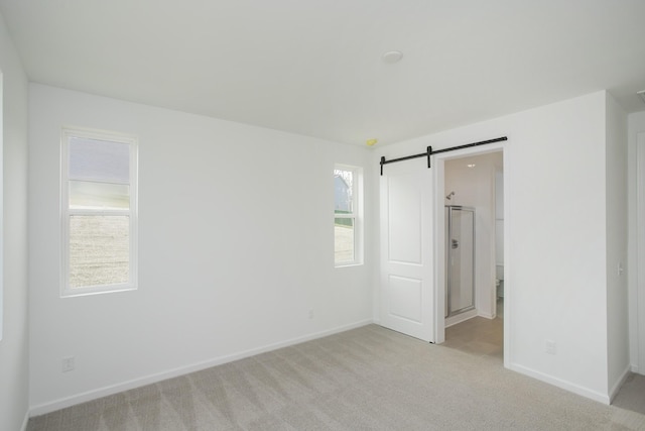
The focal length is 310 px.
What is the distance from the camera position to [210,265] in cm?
330

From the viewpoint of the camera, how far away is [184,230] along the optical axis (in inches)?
124

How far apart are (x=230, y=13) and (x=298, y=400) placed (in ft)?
9.27

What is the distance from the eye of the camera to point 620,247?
297 centimetres

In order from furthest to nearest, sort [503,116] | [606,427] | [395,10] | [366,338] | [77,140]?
[366,338]
[503,116]
[77,140]
[606,427]
[395,10]

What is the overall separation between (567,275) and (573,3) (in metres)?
2.24

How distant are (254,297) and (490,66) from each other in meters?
3.12

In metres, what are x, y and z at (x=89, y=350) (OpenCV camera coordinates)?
(-1.98, 1.15, 2.67)

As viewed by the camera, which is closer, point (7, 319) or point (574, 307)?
point (7, 319)

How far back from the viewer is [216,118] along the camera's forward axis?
11.0 feet

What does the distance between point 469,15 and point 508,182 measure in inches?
80.2

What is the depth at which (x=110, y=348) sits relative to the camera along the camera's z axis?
2.76 meters

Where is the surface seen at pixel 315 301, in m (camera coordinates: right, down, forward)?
(-0.09, 1.12, 4.13)

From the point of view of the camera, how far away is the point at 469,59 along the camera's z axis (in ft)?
7.14

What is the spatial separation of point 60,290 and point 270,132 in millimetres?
2514

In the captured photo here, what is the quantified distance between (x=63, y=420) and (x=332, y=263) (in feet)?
9.77

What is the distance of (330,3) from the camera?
1624 mm

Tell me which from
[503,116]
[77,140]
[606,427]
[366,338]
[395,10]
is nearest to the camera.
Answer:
[395,10]

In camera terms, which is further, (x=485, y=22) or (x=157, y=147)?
(x=157, y=147)

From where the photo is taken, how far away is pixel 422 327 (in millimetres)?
4035

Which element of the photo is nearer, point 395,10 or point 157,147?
point 395,10

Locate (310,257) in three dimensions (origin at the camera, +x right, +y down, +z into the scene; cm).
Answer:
(-15, 55, 410)

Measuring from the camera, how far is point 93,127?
2.75 meters
